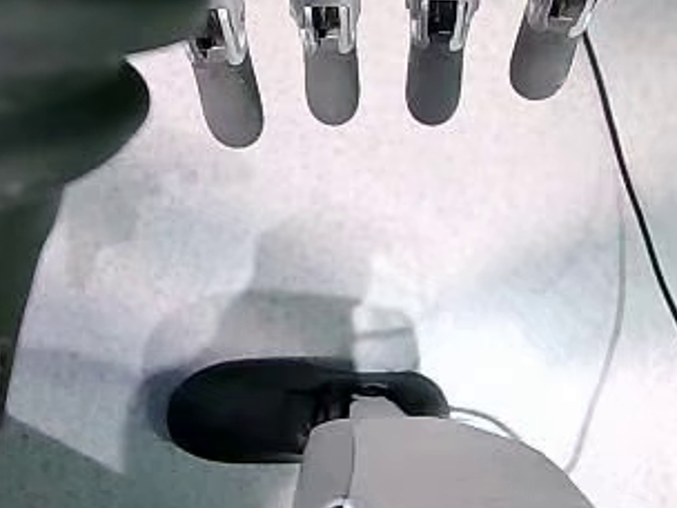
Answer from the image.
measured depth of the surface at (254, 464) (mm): 497
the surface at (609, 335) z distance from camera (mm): 503
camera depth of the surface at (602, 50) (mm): 510
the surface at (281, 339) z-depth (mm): 506
